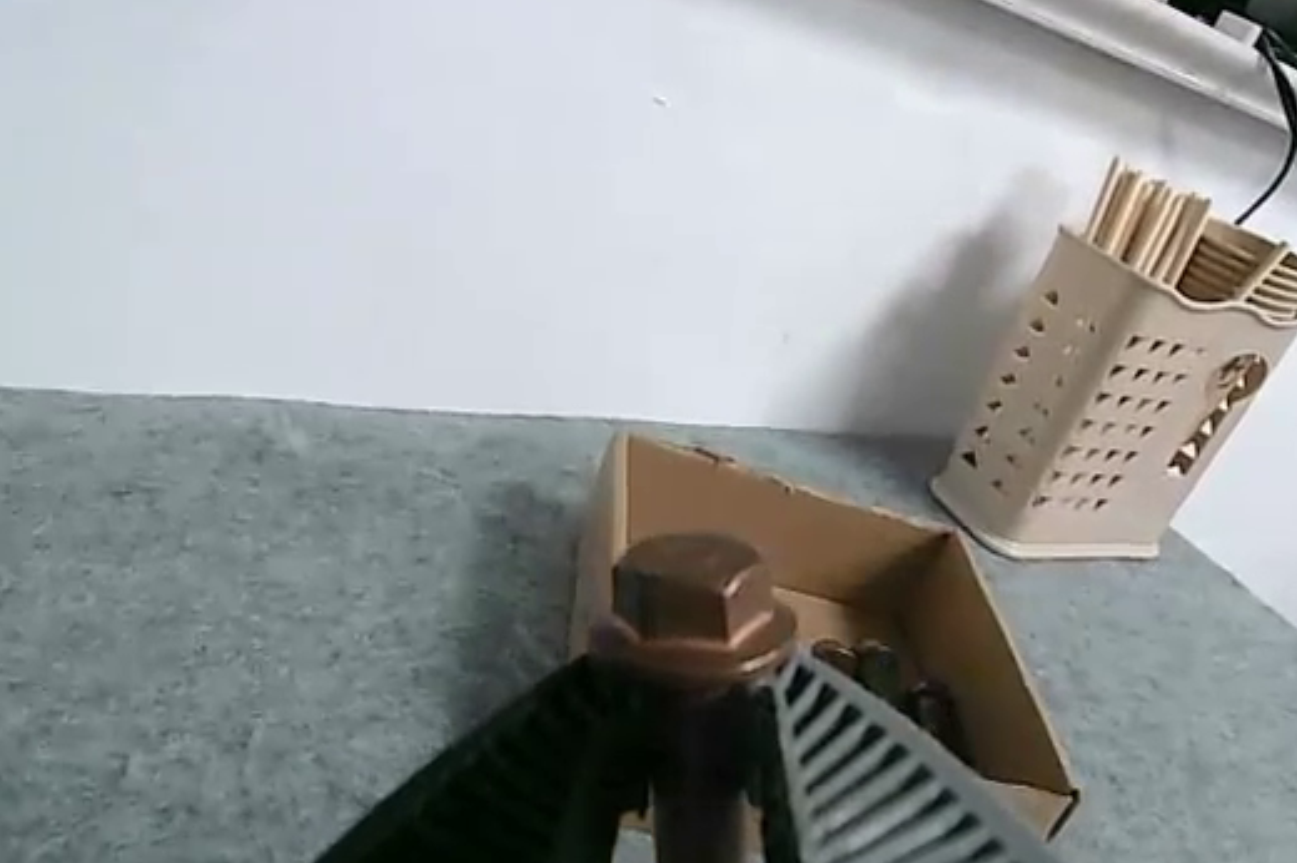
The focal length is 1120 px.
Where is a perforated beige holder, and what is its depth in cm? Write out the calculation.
Location: (1136, 400)
Edges: (1036, 557), (1176, 289)
Size in the image = sqrt((1176 - 1036)^2 + (557 - 289)^2) = 302 px
Real size ≈ 15.5 cm
Depth = focal length * real size / size in the image = 1120 * 15.5 / 302 = 57.5 cm
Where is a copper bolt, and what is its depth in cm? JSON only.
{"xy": [694, 814], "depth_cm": 12.0}
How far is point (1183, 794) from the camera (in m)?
0.458
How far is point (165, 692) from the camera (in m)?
0.314
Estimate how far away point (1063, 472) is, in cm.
56.7
